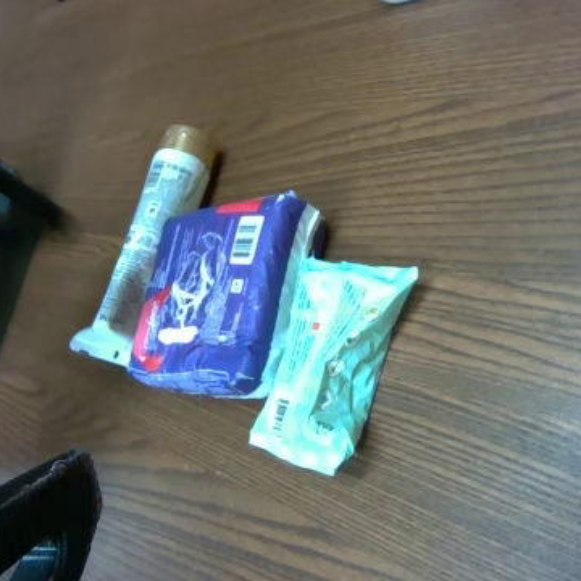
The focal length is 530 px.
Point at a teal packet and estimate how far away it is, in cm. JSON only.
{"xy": [349, 296], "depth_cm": 31.0}
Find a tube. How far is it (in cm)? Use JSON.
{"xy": [181, 162], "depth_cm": 41.2}
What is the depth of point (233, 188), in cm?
44.6
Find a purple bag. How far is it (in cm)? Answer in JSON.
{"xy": [234, 247], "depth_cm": 33.4}
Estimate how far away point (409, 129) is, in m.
0.361
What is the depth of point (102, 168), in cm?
58.7
